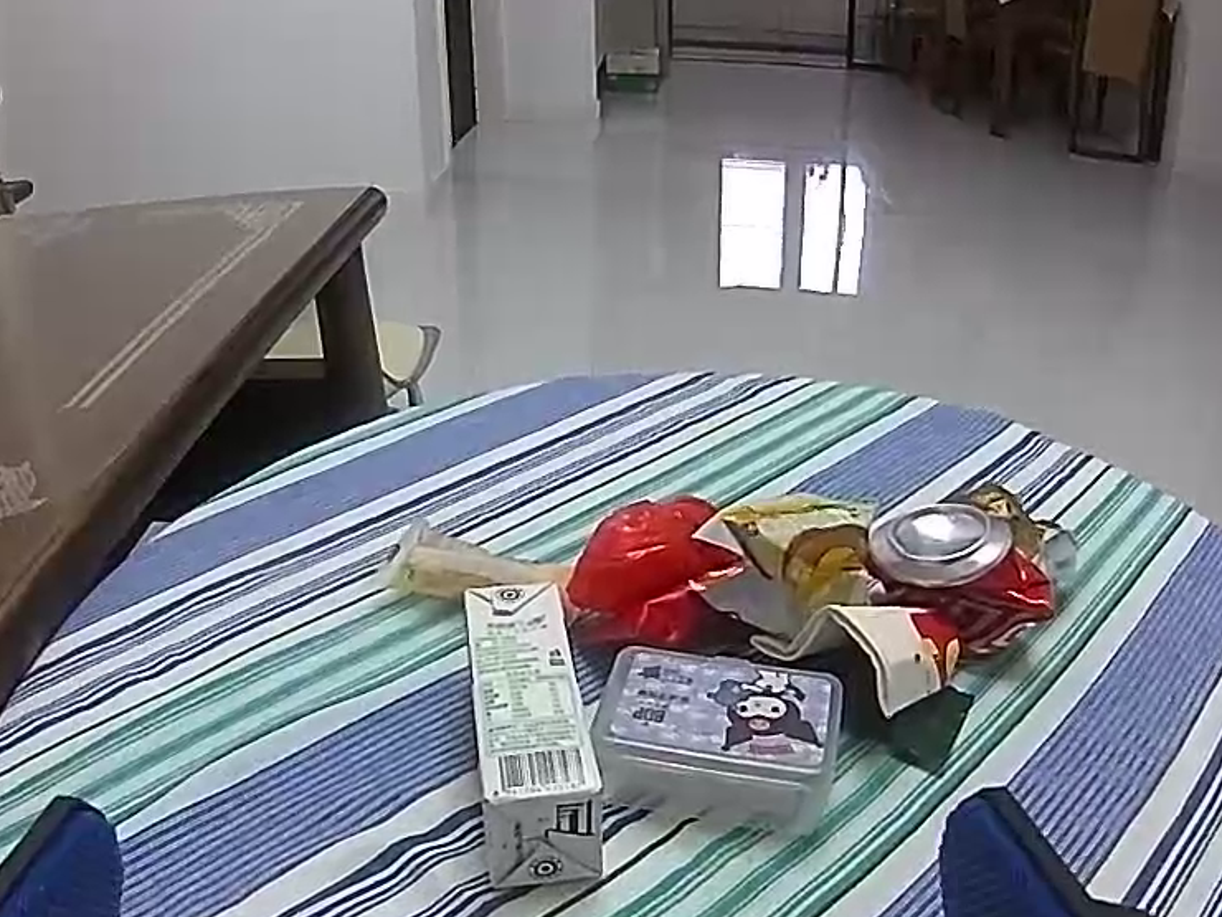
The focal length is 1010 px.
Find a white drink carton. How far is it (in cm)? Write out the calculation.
Location: (530, 732)
Opposite edges: (476, 740), (589, 731)
Span in pixels = √((589 - 476)² + (740 - 731)²) = 113 px
Physical span ≈ 4.1 cm
Depth = focal length · physical span / span in pixels = 1010 · 4.1 / 113 = 36.6 cm
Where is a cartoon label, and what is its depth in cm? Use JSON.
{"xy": [722, 727], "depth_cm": 37.7}
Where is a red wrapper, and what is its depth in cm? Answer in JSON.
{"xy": [646, 562], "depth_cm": 44.3}
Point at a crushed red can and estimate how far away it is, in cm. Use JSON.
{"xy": [950, 554], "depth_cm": 41.7}
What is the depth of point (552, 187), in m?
2.88
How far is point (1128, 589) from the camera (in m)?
0.46
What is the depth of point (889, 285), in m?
2.17
